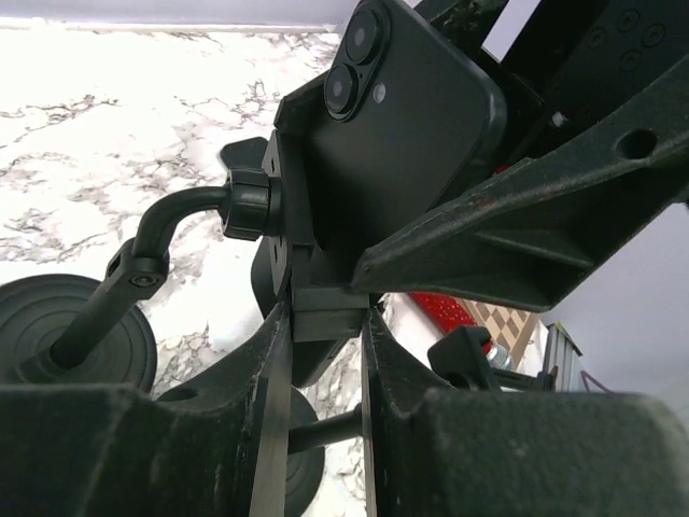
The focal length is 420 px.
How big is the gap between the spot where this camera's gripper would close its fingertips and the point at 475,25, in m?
0.12

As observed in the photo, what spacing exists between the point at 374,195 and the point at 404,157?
1.7cm

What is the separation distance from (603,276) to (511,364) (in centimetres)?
35.9

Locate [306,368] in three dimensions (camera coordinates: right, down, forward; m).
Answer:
(-0.018, 0.045, 0.182)

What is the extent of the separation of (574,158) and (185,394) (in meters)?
0.11

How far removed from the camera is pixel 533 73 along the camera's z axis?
165 millimetres

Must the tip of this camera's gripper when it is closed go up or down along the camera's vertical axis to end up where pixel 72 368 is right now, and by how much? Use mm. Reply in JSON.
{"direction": "down", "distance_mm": 44}

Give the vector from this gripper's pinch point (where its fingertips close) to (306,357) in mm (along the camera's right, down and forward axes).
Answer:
(-11, 20, 28)

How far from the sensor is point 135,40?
423 millimetres

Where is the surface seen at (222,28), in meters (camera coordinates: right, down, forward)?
(-0.160, -0.301, 0.535)

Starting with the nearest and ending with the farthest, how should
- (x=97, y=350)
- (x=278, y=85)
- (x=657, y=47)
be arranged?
(x=657, y=47), (x=97, y=350), (x=278, y=85)

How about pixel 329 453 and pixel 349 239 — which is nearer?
pixel 349 239

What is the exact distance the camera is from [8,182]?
0.938 feet

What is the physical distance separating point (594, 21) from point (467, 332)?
157 millimetres

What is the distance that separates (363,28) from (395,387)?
4.15 inches

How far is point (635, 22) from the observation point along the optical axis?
0.419ft

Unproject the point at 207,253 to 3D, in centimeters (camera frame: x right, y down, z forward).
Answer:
(-12.4, -0.9, 37.2)

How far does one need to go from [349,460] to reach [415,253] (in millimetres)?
321

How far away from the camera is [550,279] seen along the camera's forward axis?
0.15m

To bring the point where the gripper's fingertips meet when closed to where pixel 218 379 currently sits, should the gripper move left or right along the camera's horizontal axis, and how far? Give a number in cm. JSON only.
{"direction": "left", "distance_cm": 2.0}

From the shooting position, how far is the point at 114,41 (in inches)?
15.93

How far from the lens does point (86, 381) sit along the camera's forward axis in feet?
0.83

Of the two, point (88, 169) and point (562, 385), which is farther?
point (562, 385)

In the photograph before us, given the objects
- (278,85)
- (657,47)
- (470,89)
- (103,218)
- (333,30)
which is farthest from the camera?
(333,30)

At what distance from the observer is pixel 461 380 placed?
0.23 m

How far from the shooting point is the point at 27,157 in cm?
30.1
